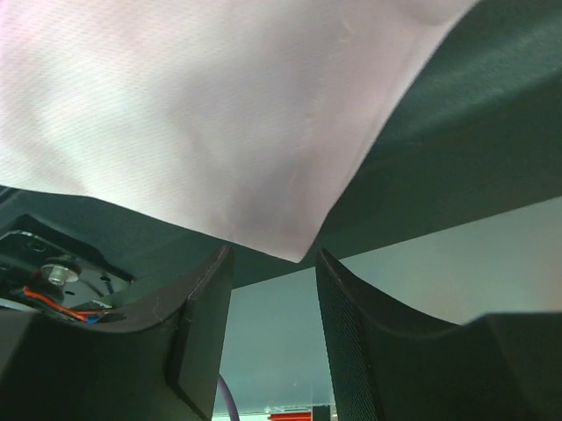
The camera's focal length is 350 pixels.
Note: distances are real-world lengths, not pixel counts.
Euclidean distance the point at 319,239 to the point at 57,165 - 116 mm
the point at 528,303 depth (from camera) - 212 mm
the point at 68,89 camera distance - 107 mm
more distant: the point at 317,245 or the point at 287,168 - the point at 317,245
the point at 57,165 z-depth - 132 mm
